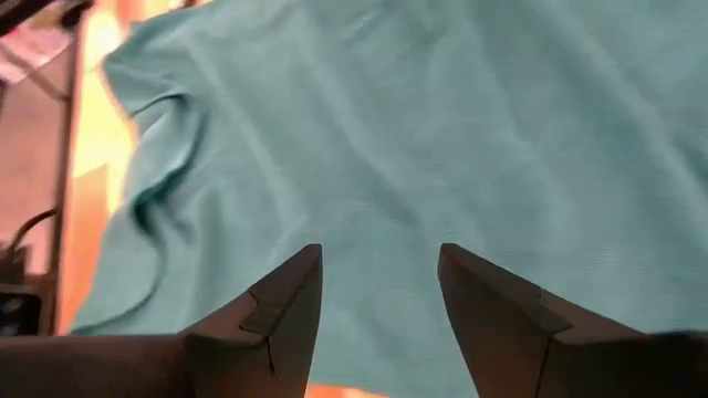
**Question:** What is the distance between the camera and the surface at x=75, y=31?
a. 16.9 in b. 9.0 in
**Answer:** a

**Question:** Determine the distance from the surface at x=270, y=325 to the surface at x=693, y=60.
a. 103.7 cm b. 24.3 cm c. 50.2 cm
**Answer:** b

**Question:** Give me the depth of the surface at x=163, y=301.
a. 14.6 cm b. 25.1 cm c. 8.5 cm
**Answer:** b

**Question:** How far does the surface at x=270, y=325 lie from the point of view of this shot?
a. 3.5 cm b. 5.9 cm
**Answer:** b

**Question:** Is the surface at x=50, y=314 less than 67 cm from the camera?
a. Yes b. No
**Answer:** a

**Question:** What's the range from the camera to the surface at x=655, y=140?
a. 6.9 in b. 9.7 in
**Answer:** a

